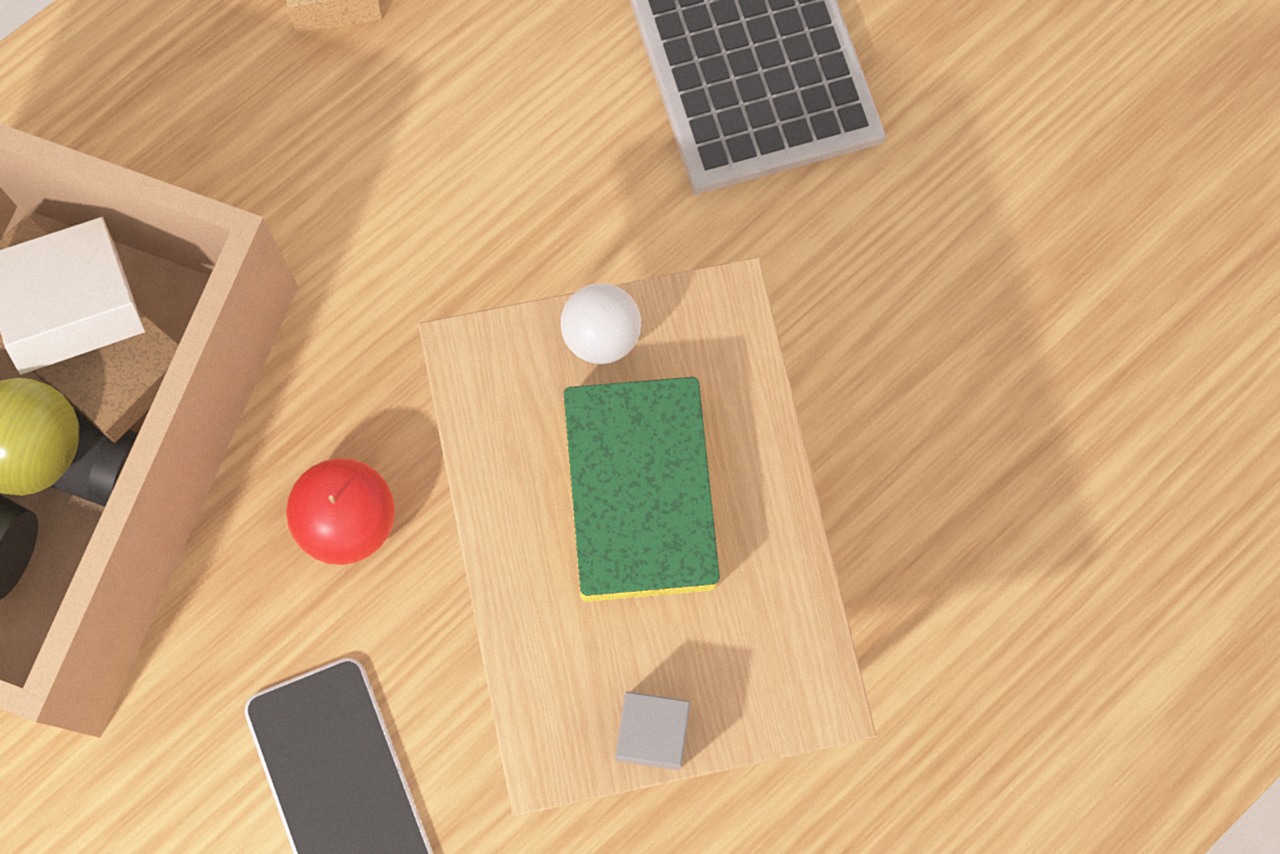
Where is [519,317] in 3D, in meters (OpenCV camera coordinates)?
(-0.066, -0.060, 0.921)

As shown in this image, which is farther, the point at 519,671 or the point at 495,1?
the point at 495,1

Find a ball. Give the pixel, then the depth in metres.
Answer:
(600, 323), 0.878 metres

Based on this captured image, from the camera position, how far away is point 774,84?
1.096 metres

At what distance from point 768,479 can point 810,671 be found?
10.4 centimetres

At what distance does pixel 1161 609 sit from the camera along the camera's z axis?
40.75 inches

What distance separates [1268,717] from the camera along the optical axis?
1.020 metres

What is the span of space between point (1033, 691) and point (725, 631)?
24.3 centimetres

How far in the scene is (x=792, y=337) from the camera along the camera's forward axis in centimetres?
107.1

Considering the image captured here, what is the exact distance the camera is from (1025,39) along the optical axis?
112.8 cm

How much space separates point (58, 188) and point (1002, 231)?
23.07 inches

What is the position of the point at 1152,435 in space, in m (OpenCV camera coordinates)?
(0.322, 0.005, 1.062)

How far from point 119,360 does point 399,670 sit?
245 mm

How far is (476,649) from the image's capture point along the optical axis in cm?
101.7

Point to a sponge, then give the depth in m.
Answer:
(640, 489), 0.872 m

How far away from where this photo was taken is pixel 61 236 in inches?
38.63

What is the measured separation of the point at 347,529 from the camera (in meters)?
0.978

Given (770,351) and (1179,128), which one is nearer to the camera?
(770,351)

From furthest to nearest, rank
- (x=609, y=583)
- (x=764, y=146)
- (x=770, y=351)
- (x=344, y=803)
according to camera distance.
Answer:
(x=764, y=146), (x=344, y=803), (x=770, y=351), (x=609, y=583)
